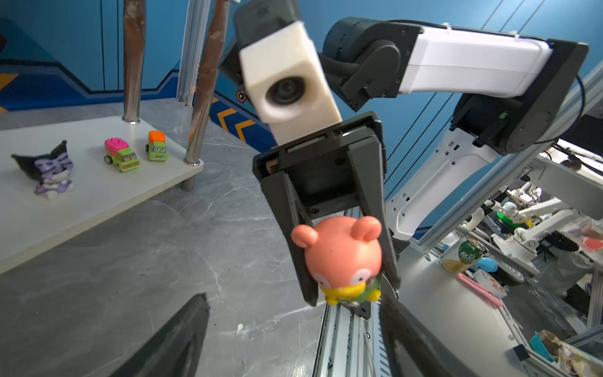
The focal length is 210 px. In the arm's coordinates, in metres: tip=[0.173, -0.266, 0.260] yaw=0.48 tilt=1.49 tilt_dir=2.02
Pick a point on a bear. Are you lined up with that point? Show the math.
Bear: pixel (339, 257)
Where the gripper would land if lowered straight down: below the image
Offset right in the image: about 0.017 m
Offset up in the image: about 0.016 m
Image right, in the arm's axes = (cos(yaw), sin(yaw)) = (cos(0.48), sin(0.48)) = (0.887, 0.462)
Image up, in the arm's axes = (-sin(yaw), cos(yaw)) = (-0.462, 0.887)
Move = offset right * image right + offset up * image up = 0.017 * (0.887, 0.462) + 0.016 * (-0.462, 0.887) = (0.008, 0.022) m
New position = tip + move = (0.173, -0.266) + (0.008, 0.022) = (0.181, -0.244) m
Length of the move = sqrt(0.008^2 + 0.022^2) = 0.023 m
Lined up (within 0.02 m)? 0.023 >= 0.02, so no
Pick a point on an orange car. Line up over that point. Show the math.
Orange car: pixel (156, 148)
Where the gripper would land if lowered straight down: below the image
Offset right in the image: about -0.198 m
Offset up in the image: about 0.302 m
Image right, in the arm's axes = (cos(yaw), sin(yaw)) = (cos(0.48), sin(0.48)) = (0.887, 0.462)
Image up, in the arm's axes = (-sin(yaw), cos(yaw)) = (-0.462, 0.887)
Move = offset right * image right + offset up * image up = -0.198 * (0.887, 0.462) + 0.302 * (-0.462, 0.887) = (-0.315, 0.176) m
New position = tip + move = (0.173, -0.266) + (-0.315, 0.176) = (-0.142, -0.090) m
Length of the move = sqrt((-0.315)^2 + 0.176^2) = 0.361 m
Lined up before the move (within 0.02 m)? 0.361 >= 0.02, so no
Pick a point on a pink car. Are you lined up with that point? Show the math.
Pink car: pixel (121, 155)
Where the gripper would land if lowered straight down: below the image
Offset right in the image: about -0.221 m
Offset up in the image: about 0.248 m
Image right, in the arm's axes = (cos(yaw), sin(yaw)) = (cos(0.48), sin(0.48)) = (0.887, 0.462)
Image up, in the arm's axes = (-sin(yaw), cos(yaw)) = (-0.462, 0.887)
Move = offset right * image right + offset up * image up = -0.221 * (0.887, 0.462) + 0.248 * (-0.462, 0.887) = (-0.311, 0.118) m
New position = tip + move = (0.173, -0.266) + (-0.311, 0.118) = (-0.138, -0.148) m
Length of the move = sqrt((-0.311)^2 + 0.118^2) = 0.333 m
Lined up (within 0.02 m)? 0.333 >= 0.02, so no
